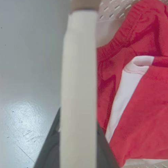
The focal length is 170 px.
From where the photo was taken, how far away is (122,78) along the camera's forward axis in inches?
5.82

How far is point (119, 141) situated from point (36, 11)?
0.158m

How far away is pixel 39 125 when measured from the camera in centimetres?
19.0

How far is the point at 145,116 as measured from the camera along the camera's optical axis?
150 mm

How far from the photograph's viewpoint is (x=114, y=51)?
0.165 metres

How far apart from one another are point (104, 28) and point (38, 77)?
88mm

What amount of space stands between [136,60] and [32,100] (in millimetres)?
118

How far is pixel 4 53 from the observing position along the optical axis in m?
0.173

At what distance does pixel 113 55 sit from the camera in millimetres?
164

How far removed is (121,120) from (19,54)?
0.127 m

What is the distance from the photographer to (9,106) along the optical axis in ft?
0.591

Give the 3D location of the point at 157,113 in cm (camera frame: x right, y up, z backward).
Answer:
(6.5, -2.6, -14.7)

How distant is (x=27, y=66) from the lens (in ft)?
0.588

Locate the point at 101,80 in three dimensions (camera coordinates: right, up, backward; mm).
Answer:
(18, 3, -165)

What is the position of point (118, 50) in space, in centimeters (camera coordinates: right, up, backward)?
(3.4, 3.3, -16.3)

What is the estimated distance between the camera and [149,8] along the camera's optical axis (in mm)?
147

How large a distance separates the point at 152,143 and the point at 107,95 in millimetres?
63

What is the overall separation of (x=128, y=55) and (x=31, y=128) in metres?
0.134
